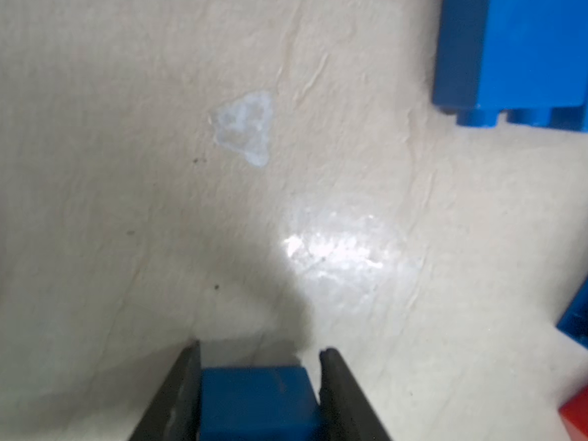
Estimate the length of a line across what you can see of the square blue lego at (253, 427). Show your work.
Actual size ≈ 2.8 cm
Edges: (199, 427), (321, 427)
Size in the image = 321 − 199 = 122 px
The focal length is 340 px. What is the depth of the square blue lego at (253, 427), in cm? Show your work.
Depth = focal length × actual size / size in the image = 340 × 2.8 / 122 = 7.8 cm
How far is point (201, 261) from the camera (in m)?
0.090
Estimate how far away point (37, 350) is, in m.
0.086
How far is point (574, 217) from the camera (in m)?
0.113
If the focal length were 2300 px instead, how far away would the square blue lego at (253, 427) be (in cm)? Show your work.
Depth = focal length × actual size / size in the image = 2300 × 2.8 / 122 = 52.8 cm
